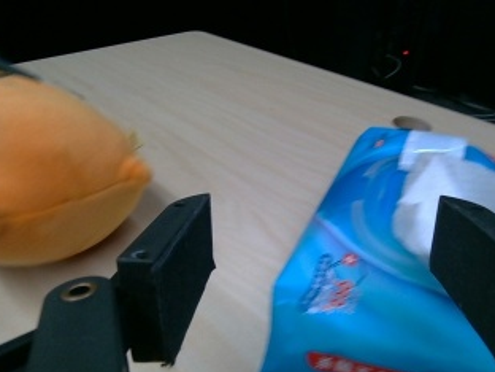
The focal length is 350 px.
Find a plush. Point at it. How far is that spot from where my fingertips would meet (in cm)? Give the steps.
Where the fingertips would meet: pixel (315, 210), depth ≈ 11.2 cm
Plush: pixel (51, 172), depth ≈ 19.6 cm
Ahead = object depth - fingertip depth = 19.6 - 11.2 = 8.4 cm
Right of the fingertips ≈ -14.4 cm
Down from the fingertips ≈ -1.7 cm
Total distance = √(ahead² + right² + down²) = √(8.4² + (-14.4)² + (-1.7)²) = 16.8 cm
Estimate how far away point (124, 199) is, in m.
0.231
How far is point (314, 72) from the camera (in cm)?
58.2
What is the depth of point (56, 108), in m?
0.208
